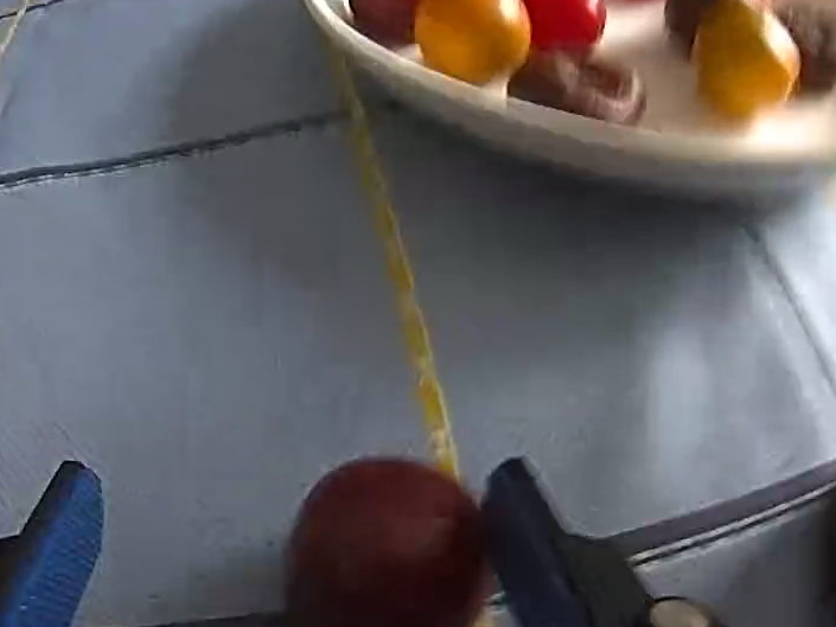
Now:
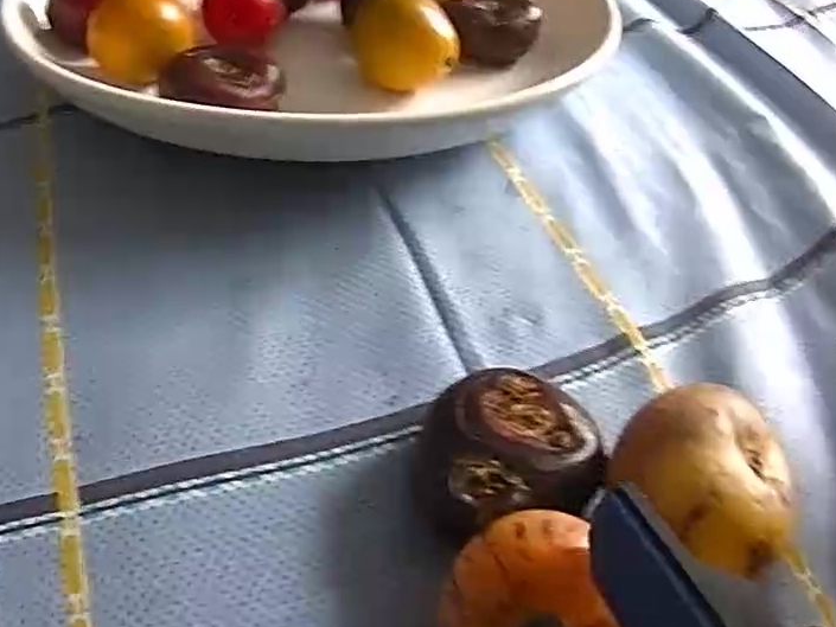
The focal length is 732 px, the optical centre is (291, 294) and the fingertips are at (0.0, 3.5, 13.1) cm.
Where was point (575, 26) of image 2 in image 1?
out of view
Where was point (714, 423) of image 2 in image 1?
out of view
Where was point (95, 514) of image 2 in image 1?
[507, 602]
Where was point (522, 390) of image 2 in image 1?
out of view
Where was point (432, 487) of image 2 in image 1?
out of view
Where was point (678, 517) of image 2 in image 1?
out of view
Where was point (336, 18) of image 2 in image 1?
[659, 27]
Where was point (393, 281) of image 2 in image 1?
[770, 331]
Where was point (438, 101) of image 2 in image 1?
[777, 126]
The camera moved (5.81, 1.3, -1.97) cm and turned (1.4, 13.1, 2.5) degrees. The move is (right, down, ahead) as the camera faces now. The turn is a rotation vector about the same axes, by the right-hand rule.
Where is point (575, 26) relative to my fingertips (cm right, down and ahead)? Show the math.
In image 1: out of view, so can't triangulate
Estimated depth ~ 27.5 cm
Right of the camera ~ 11.9 cm
Down from the camera ~ -11.2 cm
From the fingertips = (right, down, depth) - fingertips = (11.9, -11.2, 27.5) - (0.0, 3.5, 13.1) = (11.9, -14.7, 14.4) cm
Between the fingers? no
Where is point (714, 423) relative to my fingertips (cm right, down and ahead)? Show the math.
In image 1: out of view, so can't triangulate
Estimated depth ~ 12.7 cm
Right of the camera ~ 8.5 cm
Down from the camera ~ 2.6 cm
From the fingertips = (right, down, depth) - fingertips = (8.5, 2.6, 12.7) - (0.0, 3.5, 13.1) = (8.5, -0.9, -0.4) cm
Between the fingers? no
